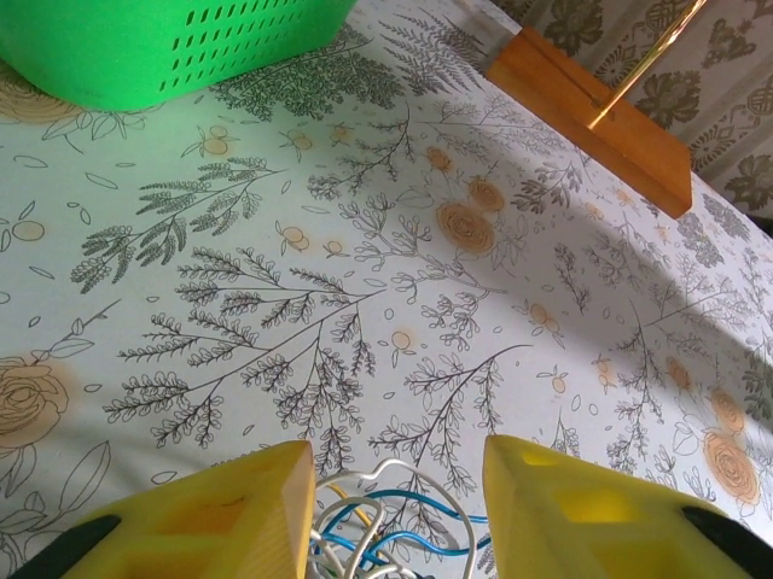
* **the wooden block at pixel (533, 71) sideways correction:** 12.2 centimetres to the right
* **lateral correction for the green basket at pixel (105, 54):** left
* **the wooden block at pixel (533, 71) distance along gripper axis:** 38.4 centimetres
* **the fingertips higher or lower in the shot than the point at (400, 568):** higher
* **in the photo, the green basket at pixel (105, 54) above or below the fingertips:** above
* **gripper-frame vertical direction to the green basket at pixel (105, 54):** up
